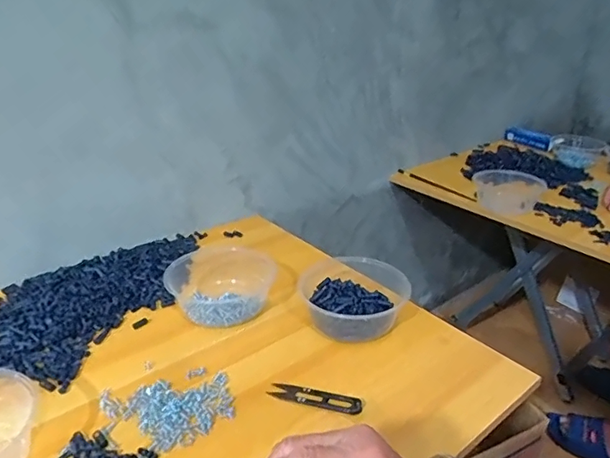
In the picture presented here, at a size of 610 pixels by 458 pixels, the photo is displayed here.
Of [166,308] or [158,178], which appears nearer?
[166,308]

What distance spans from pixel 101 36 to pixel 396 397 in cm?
57.8

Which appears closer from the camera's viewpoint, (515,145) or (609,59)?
(609,59)

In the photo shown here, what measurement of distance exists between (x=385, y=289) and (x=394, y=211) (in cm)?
49.2

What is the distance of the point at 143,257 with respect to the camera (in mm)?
747

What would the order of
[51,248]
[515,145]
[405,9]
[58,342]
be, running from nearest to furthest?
1. [58,342]
2. [51,248]
3. [405,9]
4. [515,145]

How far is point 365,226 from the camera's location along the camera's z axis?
1.093 meters

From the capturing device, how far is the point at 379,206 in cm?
110.9

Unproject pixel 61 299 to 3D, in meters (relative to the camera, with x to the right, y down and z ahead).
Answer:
(-0.311, 0.090, 0.659)

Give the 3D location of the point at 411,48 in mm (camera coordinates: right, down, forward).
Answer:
(215, -363, 977)

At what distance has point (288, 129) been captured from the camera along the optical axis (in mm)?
887

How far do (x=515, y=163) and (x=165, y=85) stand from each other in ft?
2.357

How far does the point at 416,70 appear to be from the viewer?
3.341ft

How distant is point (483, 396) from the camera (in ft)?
1.693

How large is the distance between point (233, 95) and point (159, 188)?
189 millimetres

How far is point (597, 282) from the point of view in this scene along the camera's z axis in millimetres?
1098

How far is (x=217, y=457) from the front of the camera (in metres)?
0.459

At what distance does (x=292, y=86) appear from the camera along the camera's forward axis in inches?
34.06

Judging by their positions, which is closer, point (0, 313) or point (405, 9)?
point (0, 313)

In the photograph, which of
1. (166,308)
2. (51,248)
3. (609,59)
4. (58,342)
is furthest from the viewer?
(609,59)

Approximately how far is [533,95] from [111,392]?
3.715 feet

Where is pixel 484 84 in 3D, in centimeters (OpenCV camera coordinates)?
(42.2, -34.0, 113.1)

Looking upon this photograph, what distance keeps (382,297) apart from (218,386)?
23.1cm
